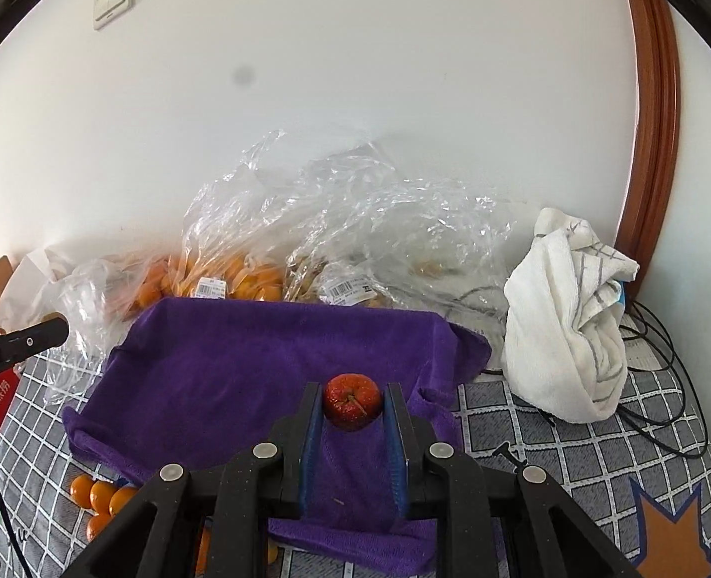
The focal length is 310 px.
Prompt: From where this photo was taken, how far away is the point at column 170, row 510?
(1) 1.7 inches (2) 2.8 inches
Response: 1

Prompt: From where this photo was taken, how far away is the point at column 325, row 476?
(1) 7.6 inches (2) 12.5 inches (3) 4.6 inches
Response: 1

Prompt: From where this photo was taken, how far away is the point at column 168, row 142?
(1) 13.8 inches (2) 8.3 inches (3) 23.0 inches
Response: 1

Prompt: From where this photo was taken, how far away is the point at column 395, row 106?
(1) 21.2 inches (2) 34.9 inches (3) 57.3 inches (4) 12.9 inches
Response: 4

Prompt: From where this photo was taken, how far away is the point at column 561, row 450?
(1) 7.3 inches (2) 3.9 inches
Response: 1

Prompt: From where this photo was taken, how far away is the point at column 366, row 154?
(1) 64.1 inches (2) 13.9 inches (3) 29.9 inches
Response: 2

